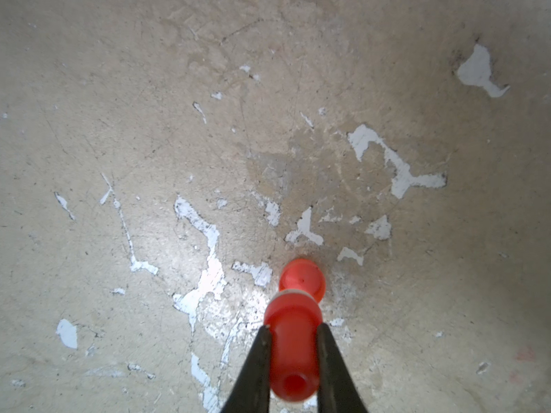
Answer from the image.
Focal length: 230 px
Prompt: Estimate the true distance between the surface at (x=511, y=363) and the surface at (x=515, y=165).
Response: about 11.9 cm

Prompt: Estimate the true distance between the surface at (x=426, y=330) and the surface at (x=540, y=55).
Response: about 16.1 cm

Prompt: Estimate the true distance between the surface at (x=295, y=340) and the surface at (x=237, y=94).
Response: about 11.3 cm

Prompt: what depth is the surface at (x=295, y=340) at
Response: about 8.3 cm

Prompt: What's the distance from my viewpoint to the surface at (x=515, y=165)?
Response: about 12.6 cm

